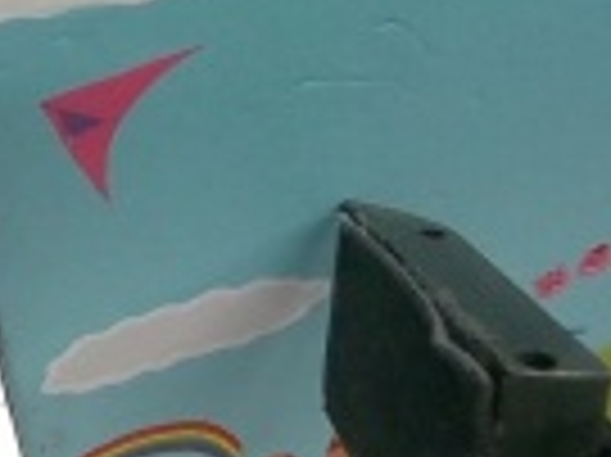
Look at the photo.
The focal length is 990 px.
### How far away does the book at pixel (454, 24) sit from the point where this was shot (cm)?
10.7 centimeters.

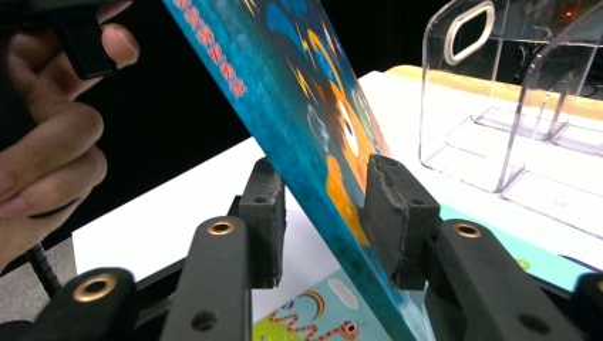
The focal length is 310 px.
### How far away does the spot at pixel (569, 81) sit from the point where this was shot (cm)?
27.5 centimeters.

